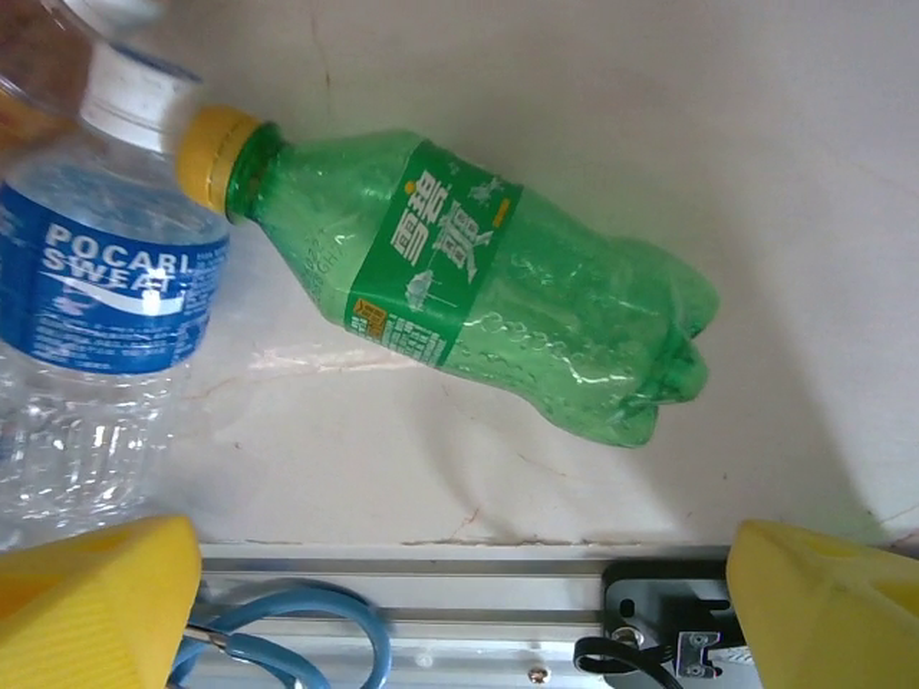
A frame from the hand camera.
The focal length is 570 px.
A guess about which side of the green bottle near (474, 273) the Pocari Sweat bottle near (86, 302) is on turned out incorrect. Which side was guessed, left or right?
Right

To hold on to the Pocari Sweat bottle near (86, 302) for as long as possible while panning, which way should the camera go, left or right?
Left

